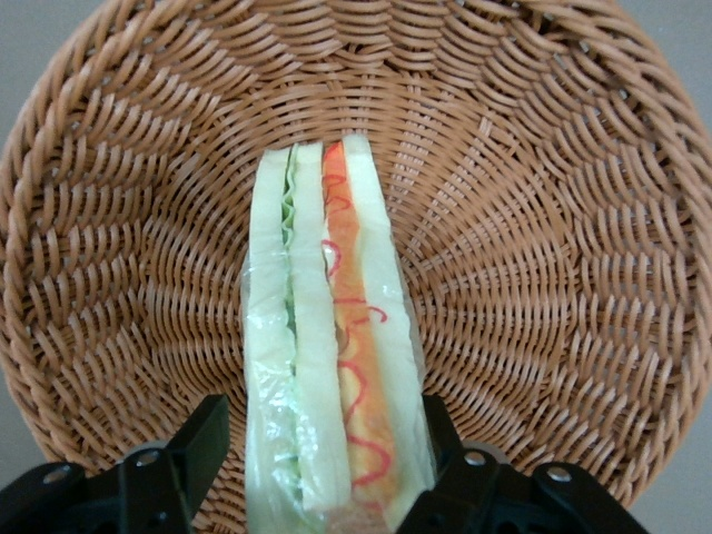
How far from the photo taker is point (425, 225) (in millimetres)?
205

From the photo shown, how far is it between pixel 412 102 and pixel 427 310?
9.7 centimetres

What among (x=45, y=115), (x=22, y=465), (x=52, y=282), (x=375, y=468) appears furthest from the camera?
(x=22, y=465)

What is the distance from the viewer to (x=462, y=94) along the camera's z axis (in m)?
0.190

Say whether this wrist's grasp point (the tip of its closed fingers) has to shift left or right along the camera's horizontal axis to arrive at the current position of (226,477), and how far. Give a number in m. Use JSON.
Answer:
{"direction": "left", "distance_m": 0.057}

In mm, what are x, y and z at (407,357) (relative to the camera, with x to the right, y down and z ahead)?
(15, 26, 130)

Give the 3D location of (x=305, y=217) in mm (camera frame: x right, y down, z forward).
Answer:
(-20, -20, 158)

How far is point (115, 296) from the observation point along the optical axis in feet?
0.678

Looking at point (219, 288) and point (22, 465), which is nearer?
point (219, 288)

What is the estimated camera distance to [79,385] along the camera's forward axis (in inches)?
7.55

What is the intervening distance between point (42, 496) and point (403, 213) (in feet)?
0.530

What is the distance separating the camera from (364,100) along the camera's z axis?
0.192 meters

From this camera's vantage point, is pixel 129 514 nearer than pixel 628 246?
Yes

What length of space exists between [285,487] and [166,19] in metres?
0.151

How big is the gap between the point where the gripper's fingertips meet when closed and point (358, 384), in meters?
0.048

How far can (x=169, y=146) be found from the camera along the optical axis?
193mm

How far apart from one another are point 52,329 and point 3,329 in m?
0.016

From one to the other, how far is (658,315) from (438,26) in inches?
5.93

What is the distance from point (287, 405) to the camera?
0.116m

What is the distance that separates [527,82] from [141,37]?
0.145 meters

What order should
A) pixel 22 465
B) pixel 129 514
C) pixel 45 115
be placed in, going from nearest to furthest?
pixel 129 514 < pixel 45 115 < pixel 22 465

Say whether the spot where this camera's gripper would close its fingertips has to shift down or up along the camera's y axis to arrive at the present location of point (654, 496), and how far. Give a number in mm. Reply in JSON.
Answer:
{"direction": "down", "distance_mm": 78}

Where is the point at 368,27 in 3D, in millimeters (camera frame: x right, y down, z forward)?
(4, -97, 170)

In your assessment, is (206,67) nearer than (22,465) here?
Yes

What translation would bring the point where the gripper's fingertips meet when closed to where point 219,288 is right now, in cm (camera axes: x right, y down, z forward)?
(-5.5, -4.5, 4.5)

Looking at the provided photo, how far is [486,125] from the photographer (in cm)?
19.4

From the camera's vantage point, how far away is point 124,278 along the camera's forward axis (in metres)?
0.208
